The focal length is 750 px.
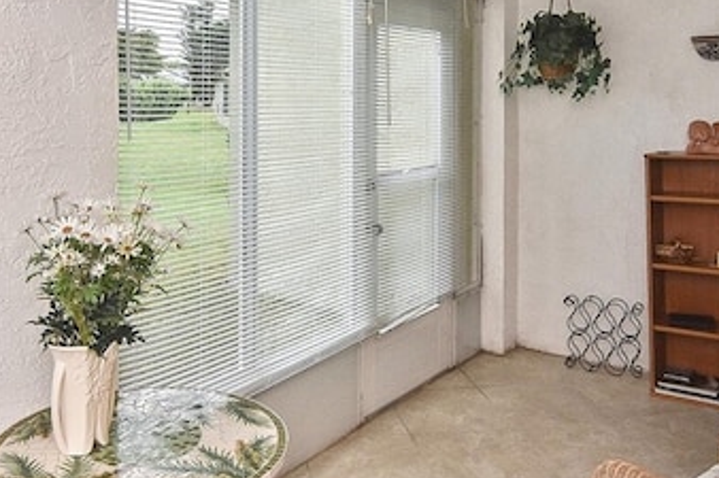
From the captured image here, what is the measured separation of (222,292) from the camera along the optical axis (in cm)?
272

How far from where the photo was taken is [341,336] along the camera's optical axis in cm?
338

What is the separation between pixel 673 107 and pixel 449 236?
1.43 meters

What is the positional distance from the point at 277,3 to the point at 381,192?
1.12 metres

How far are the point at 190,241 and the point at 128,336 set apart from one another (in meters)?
0.72

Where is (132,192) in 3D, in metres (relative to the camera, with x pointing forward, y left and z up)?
(2.34, 0.72, 0.15)

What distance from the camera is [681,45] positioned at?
163 inches

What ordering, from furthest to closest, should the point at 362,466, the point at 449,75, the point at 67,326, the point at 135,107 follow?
the point at 449,75 → the point at 362,466 → the point at 135,107 → the point at 67,326

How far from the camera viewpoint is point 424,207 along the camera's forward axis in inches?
156

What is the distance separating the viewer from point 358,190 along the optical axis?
3.39 metres

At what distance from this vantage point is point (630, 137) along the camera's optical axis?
4.35 m

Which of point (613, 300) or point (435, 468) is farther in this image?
point (613, 300)

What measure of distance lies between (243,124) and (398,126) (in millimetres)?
1122

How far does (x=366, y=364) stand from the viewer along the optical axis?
12.0ft

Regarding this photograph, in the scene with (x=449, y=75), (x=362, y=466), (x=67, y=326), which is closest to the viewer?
(x=67, y=326)

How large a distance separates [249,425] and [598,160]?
314 centimetres

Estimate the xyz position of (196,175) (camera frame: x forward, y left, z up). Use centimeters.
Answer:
(255, 57, 22)

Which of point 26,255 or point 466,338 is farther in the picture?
point 466,338

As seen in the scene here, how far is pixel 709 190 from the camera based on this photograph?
4.14 m

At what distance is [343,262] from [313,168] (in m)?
0.48

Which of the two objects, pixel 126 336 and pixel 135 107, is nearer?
pixel 126 336

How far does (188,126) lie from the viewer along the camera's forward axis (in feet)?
8.22

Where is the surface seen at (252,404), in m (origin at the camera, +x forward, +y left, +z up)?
(2.11, 0.30, -0.45)
